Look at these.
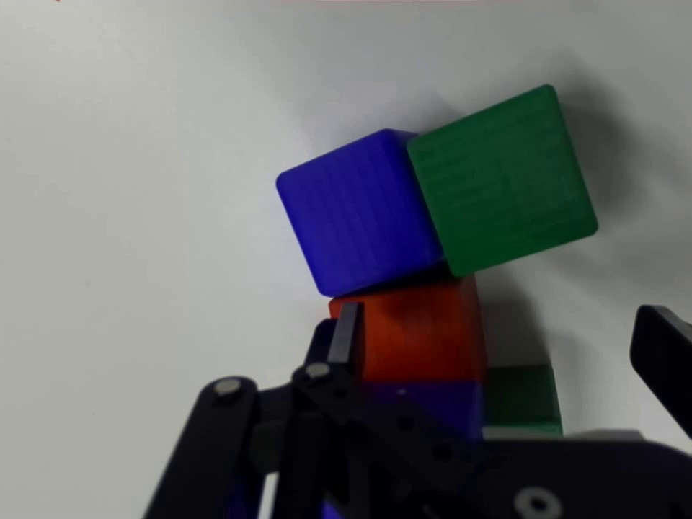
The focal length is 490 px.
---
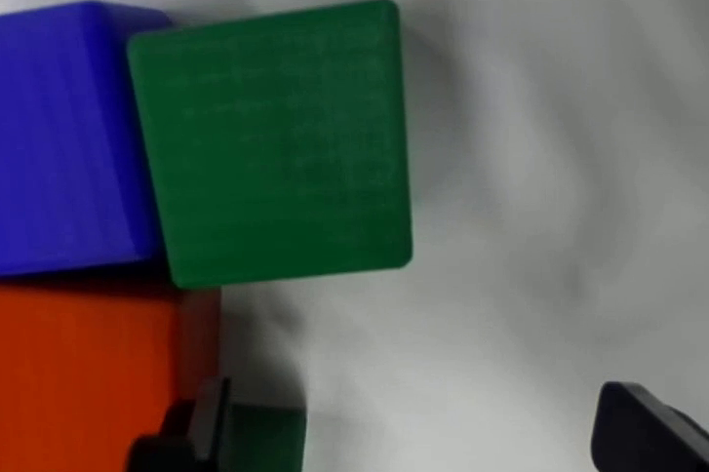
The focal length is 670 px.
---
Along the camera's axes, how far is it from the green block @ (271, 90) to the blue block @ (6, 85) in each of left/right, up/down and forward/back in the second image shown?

Left 0.051 metres; up 0.002 metres; forward 0.004 metres.

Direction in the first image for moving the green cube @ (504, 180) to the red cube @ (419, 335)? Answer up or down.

Down.

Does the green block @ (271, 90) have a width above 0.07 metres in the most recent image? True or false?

False.

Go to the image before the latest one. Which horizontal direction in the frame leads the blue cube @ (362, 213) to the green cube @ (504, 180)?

Right.

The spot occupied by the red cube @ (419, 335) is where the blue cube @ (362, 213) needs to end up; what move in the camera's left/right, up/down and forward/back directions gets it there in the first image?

Right 0.020 metres; down 0.044 metres; forward 0.004 metres.

